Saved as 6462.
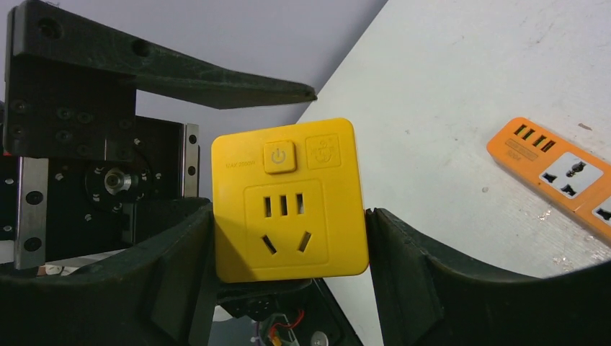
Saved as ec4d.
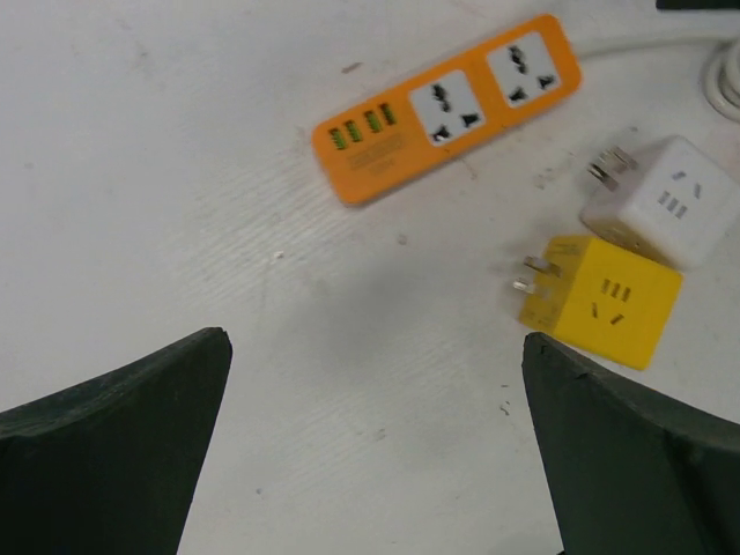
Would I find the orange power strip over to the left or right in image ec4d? right
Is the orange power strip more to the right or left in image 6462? right
